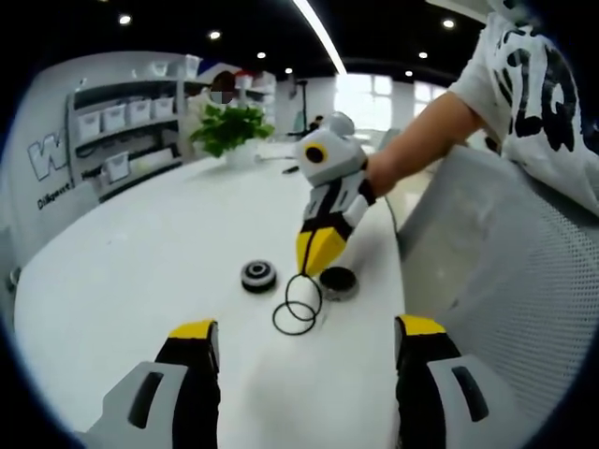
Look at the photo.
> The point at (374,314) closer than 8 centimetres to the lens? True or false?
false
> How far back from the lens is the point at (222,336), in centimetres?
16.1 centimetres
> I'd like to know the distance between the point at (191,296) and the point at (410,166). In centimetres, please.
35.5 centimetres
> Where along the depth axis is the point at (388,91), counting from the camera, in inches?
147.0 inches
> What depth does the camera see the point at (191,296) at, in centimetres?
20.3 centimetres
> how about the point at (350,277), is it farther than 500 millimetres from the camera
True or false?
false
